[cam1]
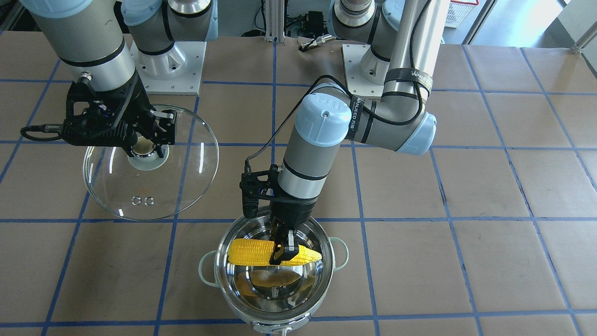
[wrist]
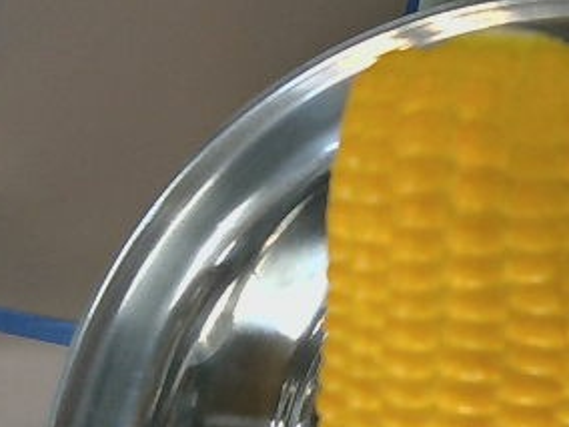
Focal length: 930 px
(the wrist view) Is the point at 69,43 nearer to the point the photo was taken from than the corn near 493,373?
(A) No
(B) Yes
A
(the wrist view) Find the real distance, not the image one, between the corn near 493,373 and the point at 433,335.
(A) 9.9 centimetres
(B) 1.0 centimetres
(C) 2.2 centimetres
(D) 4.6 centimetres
B
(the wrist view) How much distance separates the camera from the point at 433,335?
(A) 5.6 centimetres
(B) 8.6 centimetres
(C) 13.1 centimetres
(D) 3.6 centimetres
C
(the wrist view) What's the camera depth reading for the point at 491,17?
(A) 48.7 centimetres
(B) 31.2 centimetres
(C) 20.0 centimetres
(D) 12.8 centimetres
C
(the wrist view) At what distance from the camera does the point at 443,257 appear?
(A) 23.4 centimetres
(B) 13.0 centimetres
B
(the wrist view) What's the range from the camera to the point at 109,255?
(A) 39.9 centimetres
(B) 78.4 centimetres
A
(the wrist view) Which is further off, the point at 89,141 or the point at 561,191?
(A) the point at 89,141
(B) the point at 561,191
A
